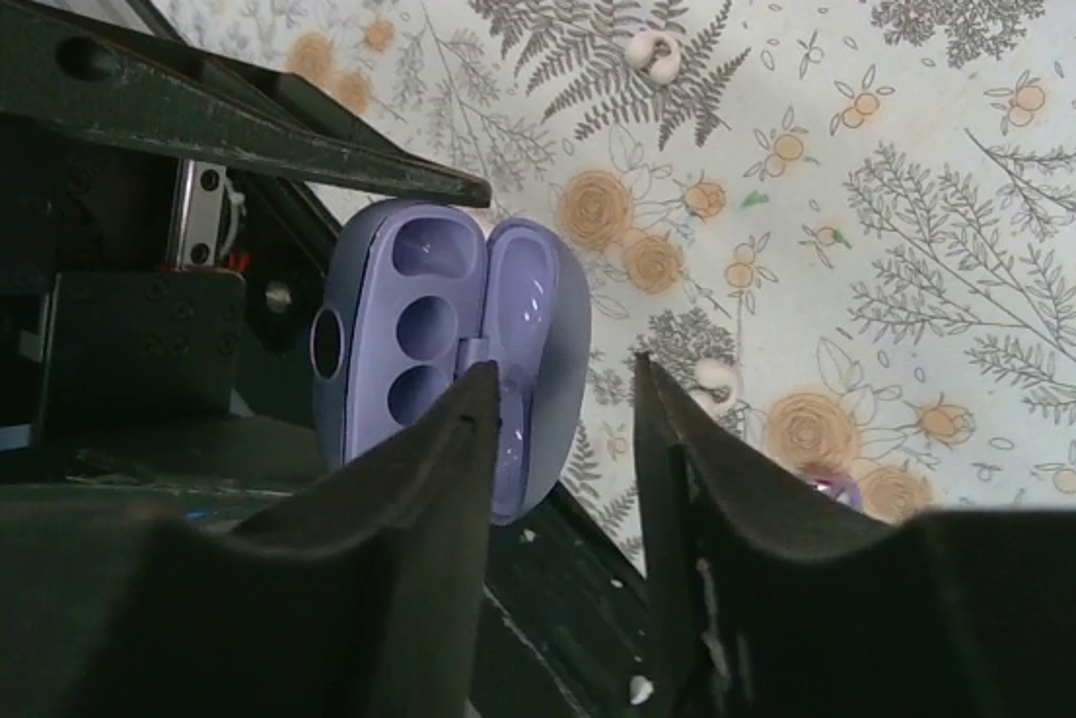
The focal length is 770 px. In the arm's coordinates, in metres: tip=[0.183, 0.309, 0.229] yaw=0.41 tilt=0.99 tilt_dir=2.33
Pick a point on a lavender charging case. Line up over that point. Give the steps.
Lavender charging case: pixel (427, 298)
Going straight down, the gripper lands at: (595, 371)
Error right in the picture ≈ -0.028 m
Error up in the picture ≈ 0.016 m
Picture right, in the arm's axes = (cos(yaw), sin(yaw)) = (cos(0.41), sin(0.41)) = (0.917, 0.399)
Picture up, in the arm's axes = (-sin(yaw), cos(yaw)) = (-0.399, 0.917)
Move = error right × picture right + error up × picture up = -0.028 × (0.917, 0.399) + 0.016 × (-0.399, 0.917) = (-0.032, 0.003) m
Goal = tip + move = (0.183, 0.309) + (-0.032, 0.003) = (0.151, 0.312) m
Distance to move = √((-0.032)² + 0.003²) = 0.032 m
Lined up to begin with (within 0.02 m)? 0.032 ≥ 0.02, so no
